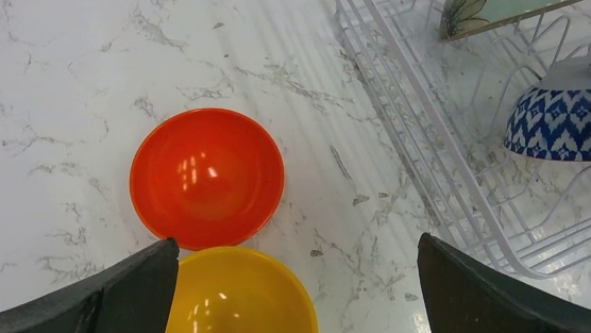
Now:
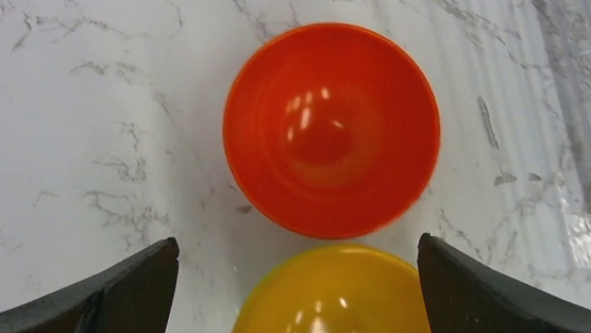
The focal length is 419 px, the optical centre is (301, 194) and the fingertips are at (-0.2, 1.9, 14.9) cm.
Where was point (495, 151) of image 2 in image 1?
[349, 181]
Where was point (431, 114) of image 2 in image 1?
[276, 157]
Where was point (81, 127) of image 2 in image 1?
[35, 211]
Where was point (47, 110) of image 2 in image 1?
[9, 203]
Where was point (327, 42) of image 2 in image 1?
[199, 121]
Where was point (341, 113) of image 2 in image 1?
[217, 166]
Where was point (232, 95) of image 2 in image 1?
[134, 164]
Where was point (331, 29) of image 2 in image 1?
[200, 112]
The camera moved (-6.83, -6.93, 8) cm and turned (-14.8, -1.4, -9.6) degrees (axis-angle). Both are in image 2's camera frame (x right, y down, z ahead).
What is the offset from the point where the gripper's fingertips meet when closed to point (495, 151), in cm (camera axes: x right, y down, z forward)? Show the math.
In image 1: (349, 181)
Lens distortion: small
Corrected for the turn = (349, 181) rotated by (14.8, 1.4, 9.6) degrees = (372, 79)
Parallax in x = 372 − 495 = -123 px
Pixels from centre = 372 − 301 = 71 px
Depth = (focal length × move right − pixels from centre × move ahead) ÷ parallax = (419 × (-6.83) − 71 × 8) ÷ (-123) = (-2861.77 − 568) ÷ (-123) = -3429.77 ÷ (-123) = 27.9 cm
Right of the camera ≈ 13.1 cm
Down from the camera ≈ -2.9 cm
From the fingertips = (right, down, depth) − fingertips = (13.1, -2.9, 27.9) − (-0.2, 1.9, 14.9) = (13.3, -4.8, 13.0) cm
Between the fingers? no
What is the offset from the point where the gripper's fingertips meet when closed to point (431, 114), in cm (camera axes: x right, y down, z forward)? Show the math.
In image 1: (276, 157)
Lens distortion: small
Corrected for the turn = (276, 157) rotated by (14.8, 1.4, 9.6) degrees = (301, 40)
Parallax in x = 301 − 431 = -130 px
Pixels from centre = 301 − 301 = 0 px
Depth = (focal length × move right − pixels from centre × move ahead) ÷ parallax = (419 × (-6.83) − 0 × 8) ÷ (-130) = (-2861.77 − 0) ÷ (-130) = -2861.77 ÷ (-130) = 22.0 cm
Right of the camera = (x − centre x) × depth ÷ focal length = (431 − 301) × 22.0 ÷ 419 = 6.8 cm
Down from the camera = (y − centre y) × depth ÷ focal length = (114 − 194) × 22.0 ÷ 419 = -4.2 cm
From the fingertips = (right, down, depth) − fingertips = (6.8, -4.2, 22.0) − (-0.2, 1.9, 14.9) = (7.0, -6.1, 7.1) cm
Between the fingers? no
